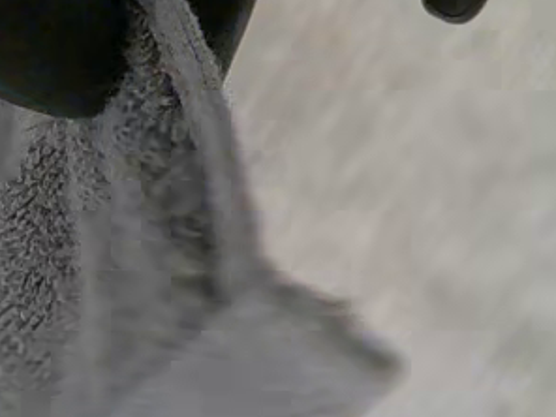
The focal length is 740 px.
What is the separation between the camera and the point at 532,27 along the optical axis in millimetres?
599

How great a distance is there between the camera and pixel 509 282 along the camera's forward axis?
0.611 meters

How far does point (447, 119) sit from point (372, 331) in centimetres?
18.5

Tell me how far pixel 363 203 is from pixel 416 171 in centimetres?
5.0

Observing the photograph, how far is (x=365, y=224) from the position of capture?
2.100ft

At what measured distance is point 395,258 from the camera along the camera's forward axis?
634mm

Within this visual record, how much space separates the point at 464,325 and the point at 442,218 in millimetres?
86

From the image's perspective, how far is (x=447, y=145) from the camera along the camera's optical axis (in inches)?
24.40

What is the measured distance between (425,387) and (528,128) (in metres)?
0.222

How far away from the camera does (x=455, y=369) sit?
2.047ft

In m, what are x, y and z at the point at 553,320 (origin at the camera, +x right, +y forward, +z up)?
(0.206, 0.603, -0.084)

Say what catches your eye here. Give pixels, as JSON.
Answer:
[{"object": "towel", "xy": [113, 348]}]

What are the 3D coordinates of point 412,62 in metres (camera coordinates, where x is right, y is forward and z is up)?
(0.108, 0.625, 0.120)

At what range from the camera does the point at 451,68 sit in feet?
2.023

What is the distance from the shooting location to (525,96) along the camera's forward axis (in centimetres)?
60.3
